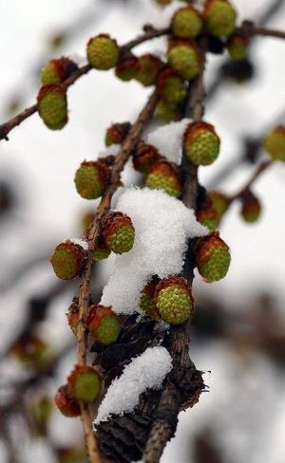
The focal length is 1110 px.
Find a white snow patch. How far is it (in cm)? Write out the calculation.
Position in the image: (149, 245)
Opposite edges: (118, 312), (172, 197)
Size in the image = sqrt((172 - 118)**2 + (312 - 197)**2) = 127 px
Actual size ~ 1.6 cm
Depth = focal length * actual size / size in the image = 1110 * 1.6 / 127 = 14.0 cm
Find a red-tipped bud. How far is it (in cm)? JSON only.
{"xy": [119, 232], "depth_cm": 13.3}
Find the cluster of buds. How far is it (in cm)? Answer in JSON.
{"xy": [78, 390], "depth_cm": 11.7}
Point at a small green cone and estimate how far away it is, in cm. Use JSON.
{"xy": [213, 258], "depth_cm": 13.7}
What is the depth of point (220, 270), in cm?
13.9
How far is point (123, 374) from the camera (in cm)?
12.8
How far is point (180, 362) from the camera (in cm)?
12.4
